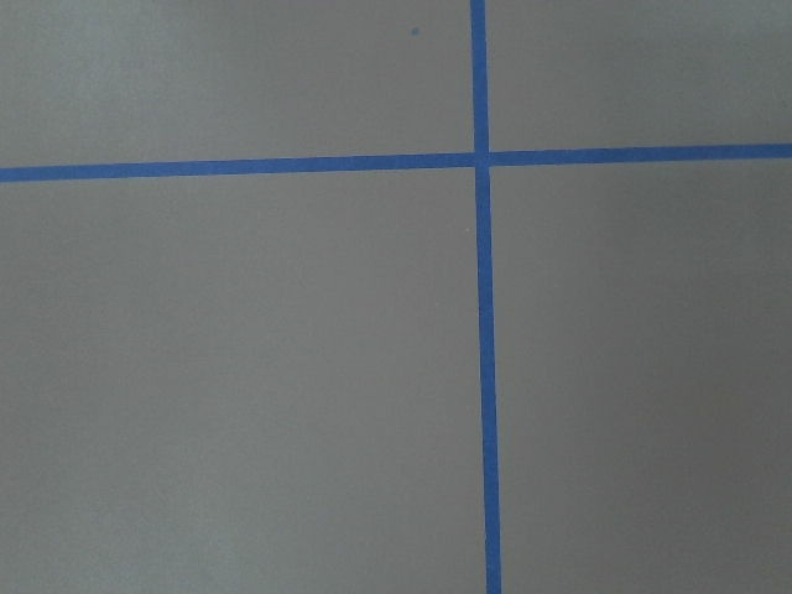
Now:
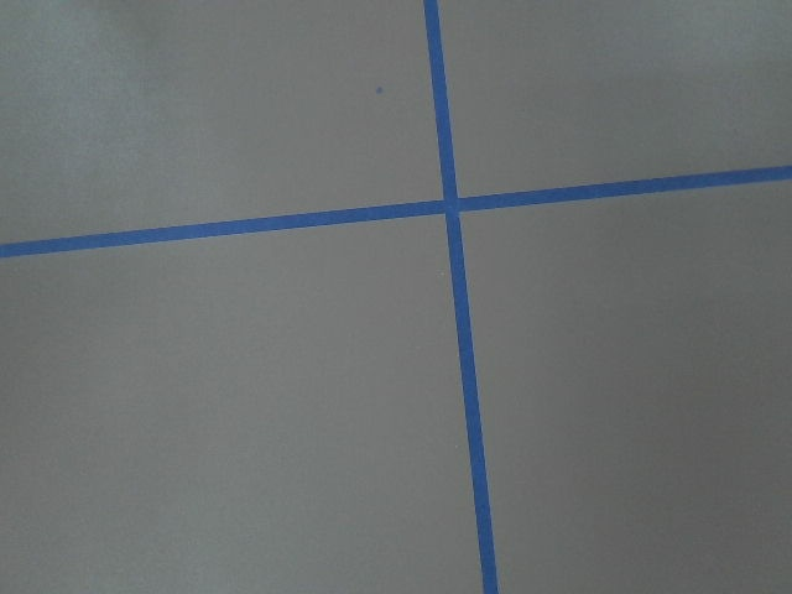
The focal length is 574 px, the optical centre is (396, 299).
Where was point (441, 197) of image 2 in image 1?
[471, 149]
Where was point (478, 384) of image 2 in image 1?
[495, 345]
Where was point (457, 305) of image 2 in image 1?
[480, 263]
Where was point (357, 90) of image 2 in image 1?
[391, 30]
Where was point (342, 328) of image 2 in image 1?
[360, 279]
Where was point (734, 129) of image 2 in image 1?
[782, 100]
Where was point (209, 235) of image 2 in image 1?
[228, 173]
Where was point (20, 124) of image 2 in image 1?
[33, 41]
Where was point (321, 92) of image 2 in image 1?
[353, 29]
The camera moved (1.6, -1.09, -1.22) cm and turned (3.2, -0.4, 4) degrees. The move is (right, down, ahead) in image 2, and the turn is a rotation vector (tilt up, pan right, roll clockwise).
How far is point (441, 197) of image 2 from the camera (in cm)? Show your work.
Same point in image 1: (471, 149)
Lens distortion: small
Without the rotation = (471, 149) rotated by (-3.2, 0.4, -4) degrees = (465, 178)
Parallax in x = 465 - 441 = 24 px
Pixels from centre = 465 - 396 = 69 px
Depth = (focal length * move right - pixels from centre * move ahead) / parallax = (574 * 1.6 - 69 * (-1.22)) / 24 = (918.4 - (-84.18)) / 24 = 1002.58 / 24 = 41.8 cm
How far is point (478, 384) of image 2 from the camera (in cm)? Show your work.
Same point in image 1: (495, 345)
Lens distortion: small
Without the rotation = (495, 345) rotated by (-3.2, 0.4, -4) degrees = (504, 370)
Parallax in x = 504 - 478 = 26 px
Pixels from centre = 504 - 396 = 108 px
Depth = (focal length * move right - pixels from centre * move ahead) / parallax = (574 * 1.6 - 108 * (-1.22)) / 26 = (918.4 - (-131.76)) / 26 = 1050.16 / 26 = 40.4 cm
